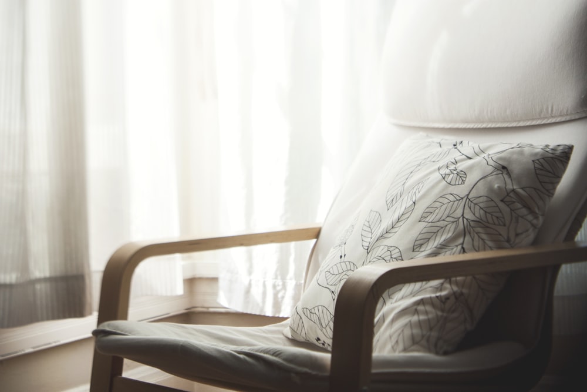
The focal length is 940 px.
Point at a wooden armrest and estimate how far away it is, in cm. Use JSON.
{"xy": [170, 247], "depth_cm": 181.3}
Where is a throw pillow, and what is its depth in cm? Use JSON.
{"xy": [434, 225], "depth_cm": 159.8}
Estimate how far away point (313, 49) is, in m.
2.338
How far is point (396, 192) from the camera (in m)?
1.722
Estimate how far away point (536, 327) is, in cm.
154.5
